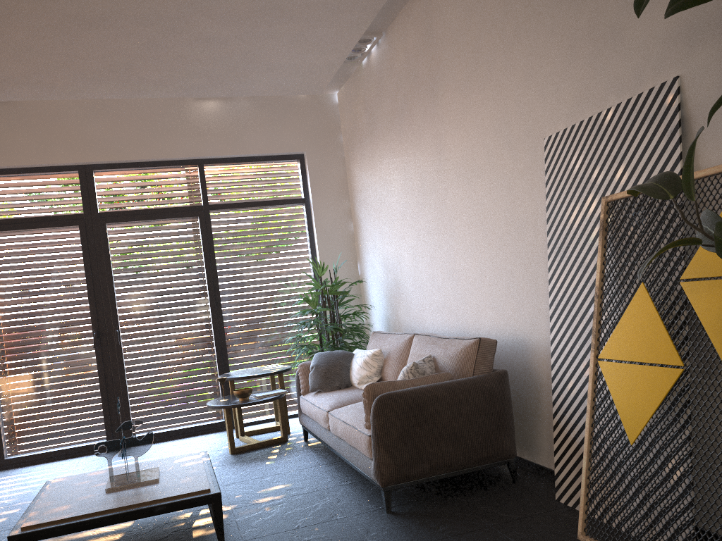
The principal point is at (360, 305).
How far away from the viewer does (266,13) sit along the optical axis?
463cm

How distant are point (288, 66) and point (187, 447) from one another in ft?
12.2

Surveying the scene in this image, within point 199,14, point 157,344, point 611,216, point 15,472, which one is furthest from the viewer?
point 157,344

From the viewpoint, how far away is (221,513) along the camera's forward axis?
3410 millimetres

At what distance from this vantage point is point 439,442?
12.0 feet

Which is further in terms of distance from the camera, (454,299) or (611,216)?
(454,299)

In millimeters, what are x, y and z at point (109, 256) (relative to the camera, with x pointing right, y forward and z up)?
(-2563, 6365, 490)

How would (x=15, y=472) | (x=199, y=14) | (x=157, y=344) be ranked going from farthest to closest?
(x=157, y=344)
(x=15, y=472)
(x=199, y=14)

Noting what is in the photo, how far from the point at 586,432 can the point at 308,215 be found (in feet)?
15.3

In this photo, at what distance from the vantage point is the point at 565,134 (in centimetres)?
332

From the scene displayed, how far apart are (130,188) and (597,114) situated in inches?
195

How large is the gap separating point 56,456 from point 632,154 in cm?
584

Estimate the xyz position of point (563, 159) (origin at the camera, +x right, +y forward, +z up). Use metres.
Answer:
(1.08, 3.34, 0.78)

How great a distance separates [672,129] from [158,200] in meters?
5.27

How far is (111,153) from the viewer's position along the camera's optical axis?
6300 millimetres

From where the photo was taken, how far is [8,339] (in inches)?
242

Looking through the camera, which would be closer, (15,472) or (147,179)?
(15,472)

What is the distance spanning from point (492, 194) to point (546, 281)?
0.78m

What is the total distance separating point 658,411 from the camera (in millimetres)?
2742

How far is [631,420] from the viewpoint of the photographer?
106 inches

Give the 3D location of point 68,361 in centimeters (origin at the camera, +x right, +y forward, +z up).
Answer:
(-295, 630, -57)

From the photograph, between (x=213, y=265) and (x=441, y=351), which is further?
(x=213, y=265)

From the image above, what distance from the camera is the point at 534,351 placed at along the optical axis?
12.7ft
